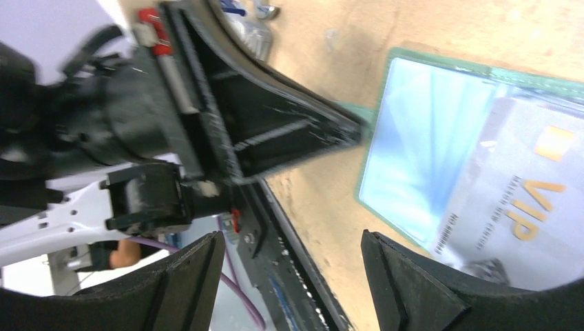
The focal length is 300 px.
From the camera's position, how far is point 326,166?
250mm

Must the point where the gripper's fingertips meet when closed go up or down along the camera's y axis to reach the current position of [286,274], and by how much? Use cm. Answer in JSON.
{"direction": "down", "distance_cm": 8.4}

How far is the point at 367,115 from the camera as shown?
203 mm

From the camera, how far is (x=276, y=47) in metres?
0.292

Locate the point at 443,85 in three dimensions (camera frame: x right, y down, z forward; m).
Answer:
(0.076, -0.043, 0.154)

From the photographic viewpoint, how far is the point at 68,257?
1051 millimetres

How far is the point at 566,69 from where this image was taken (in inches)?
4.42

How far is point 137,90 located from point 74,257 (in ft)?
3.980

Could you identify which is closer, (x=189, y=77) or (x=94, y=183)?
(x=189, y=77)

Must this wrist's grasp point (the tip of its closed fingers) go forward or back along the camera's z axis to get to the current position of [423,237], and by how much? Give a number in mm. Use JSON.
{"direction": "forward", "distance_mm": 32}

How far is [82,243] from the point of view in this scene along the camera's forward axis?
0.334m

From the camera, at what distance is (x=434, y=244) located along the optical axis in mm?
172

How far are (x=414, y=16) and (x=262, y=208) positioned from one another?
0.271 meters

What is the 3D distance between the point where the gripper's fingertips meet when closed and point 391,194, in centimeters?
8.2

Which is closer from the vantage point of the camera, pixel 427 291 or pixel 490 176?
pixel 427 291

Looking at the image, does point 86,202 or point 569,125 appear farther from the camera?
point 86,202

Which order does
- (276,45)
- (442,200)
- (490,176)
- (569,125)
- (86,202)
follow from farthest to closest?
(86,202)
(276,45)
(442,200)
(490,176)
(569,125)

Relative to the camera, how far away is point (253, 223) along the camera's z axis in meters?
0.383

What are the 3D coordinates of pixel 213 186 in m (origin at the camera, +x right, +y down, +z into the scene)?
(-0.046, 0.010, 0.165)

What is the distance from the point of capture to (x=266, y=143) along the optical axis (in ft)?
0.582

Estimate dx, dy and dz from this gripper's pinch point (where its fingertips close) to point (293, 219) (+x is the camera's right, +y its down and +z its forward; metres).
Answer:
(-0.002, 0.017, 0.168)

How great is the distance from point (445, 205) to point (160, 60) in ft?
0.536

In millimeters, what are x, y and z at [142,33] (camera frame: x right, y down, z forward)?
(-68, -60, 131)

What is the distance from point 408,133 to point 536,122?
0.064m

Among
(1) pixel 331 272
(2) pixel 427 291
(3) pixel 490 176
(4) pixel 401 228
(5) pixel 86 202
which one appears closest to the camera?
(2) pixel 427 291

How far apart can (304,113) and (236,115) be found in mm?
39

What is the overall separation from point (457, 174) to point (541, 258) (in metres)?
0.050
